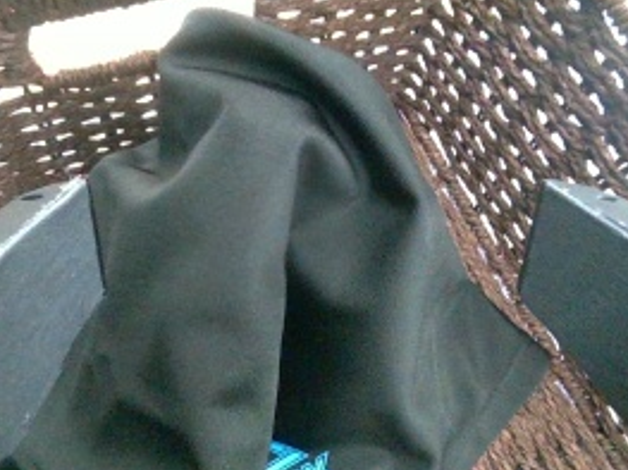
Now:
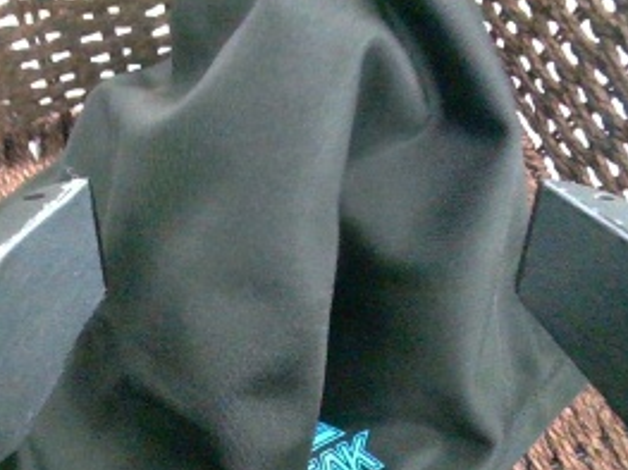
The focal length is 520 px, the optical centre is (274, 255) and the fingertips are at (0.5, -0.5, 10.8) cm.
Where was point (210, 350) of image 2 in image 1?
[187, 371]
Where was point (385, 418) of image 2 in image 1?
[340, 440]
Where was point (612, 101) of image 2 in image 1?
[524, 169]
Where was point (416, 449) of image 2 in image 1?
[369, 467]
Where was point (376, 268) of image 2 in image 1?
[321, 309]
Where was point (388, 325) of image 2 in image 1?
[333, 357]
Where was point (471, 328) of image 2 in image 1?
[407, 357]
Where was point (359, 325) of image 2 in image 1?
[310, 358]
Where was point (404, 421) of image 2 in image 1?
[356, 442]
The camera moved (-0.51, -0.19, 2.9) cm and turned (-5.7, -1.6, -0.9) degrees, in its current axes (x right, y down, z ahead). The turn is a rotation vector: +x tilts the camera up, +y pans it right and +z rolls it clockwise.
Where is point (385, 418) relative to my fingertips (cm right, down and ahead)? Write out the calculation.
Match in image 1: (340, 440)
Lens distortion: small
Without the rotation = (340, 440) rotated by (5.7, 1.6, 0.9) degrees = (350, 385)
Disparity in x = 350 - 385 = -35 px
Pixels from centre = 350 - 274 = 76 px
Depth = (focal length × move right - pixels from centre × move ahead) / disparity = (520 × (-0.51) - 76 × 2.9) / (-35) = (-265.2 - 220.4) / (-35) = -485.6 / (-35) = 13.9 cm
Right of the camera = (x - centre x) × depth / focal length = (385 - 274) × 13.9 / 520 = 3.0 cm
Down from the camera = (y - centre y) × depth / focal length = (418 - 255) × 13.9 / 520 = 4.4 cm
From the fingertips = (right, down, depth) - fingertips = (3.0, 4.4, 13.9) - (0.5, -0.5, 10.8) = (2.5, 4.9, 3.1) cm
Between the fingers? no
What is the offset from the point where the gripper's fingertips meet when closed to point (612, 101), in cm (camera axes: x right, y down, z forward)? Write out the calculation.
Match in image 1: (524, 169)
Lens distortion: small
Without the rotation = (524, 169) rotated by (5.7, 1.6, 0.9) degrees = (550, 117)
Disparity in x = 550 - 612 = -62 px
Pixels from centre = 550 - 274 = 276 px
Depth = (focal length × move right - pixels from centre × move ahead) / disparity = (520 × (-0.51) - 276 × 2.9) / (-62) = (-265.2 - 800.4) / (-62) = -1065.6 / (-62) = 17.2 cm
Right of the camera = (x - centre x) × depth / focal length = (612 - 274) × 17.2 / 520 = 11.2 cm
Down from the camera = (y - centre y) × depth / focal length = (101 - 255) × 17.2 / 520 = -5.1 cm
From the fingertips = (right, down, depth) - fingertips = (11.2, -5.1, 17.2) - (0.5, -0.5, 10.8) = (10.7, -4.6, 6.4) cm
Between the fingers? no
